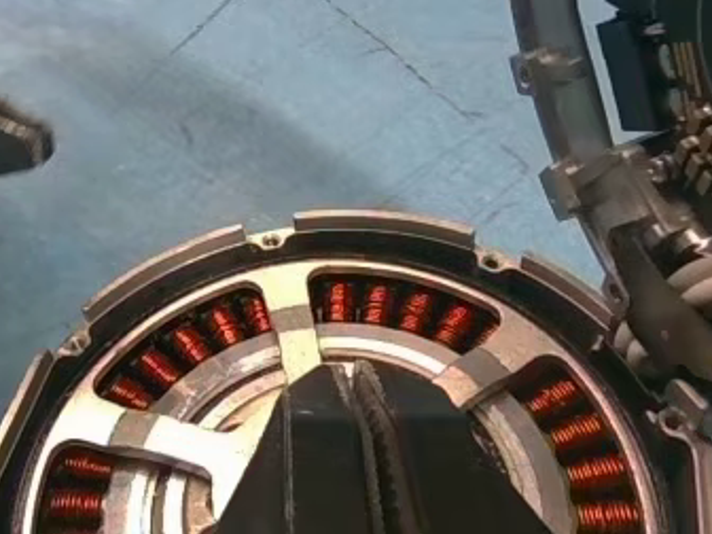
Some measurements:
Work out how far the spoked rotor at (x=138, y=463) is from the camera's viewpoint. (Unit: centimeters)
It's roughly 11.0 centimeters from the lens.

Say whether the spot at (x=460, y=174) sits closer to the lens than the spot at (x=653, y=257) does.
no

Does the spot at (x=206, y=513) appear deeper in the image than the spot at (x=22, y=227)?
no

the depth at the spot at (x=329, y=223), in centimeters?
12.3 centimeters.

Say how far the spoked rotor at (x=138, y=463) is from the spot at (x=22, y=227). (Unit: centimeters)
Looks like 12.2 centimeters.

What's the range from the camera to the spot at (x=647, y=361), in centimeters?
It's about 11.1 centimeters away.

From where this photo was taken, how far away is the spot at (x=624, y=189), in centimeters?
The depth is 11.7 centimeters.

The spot at (x=329, y=223) to the spot at (x=460, y=174), how far, in centimeters?
I get 10.1 centimeters.

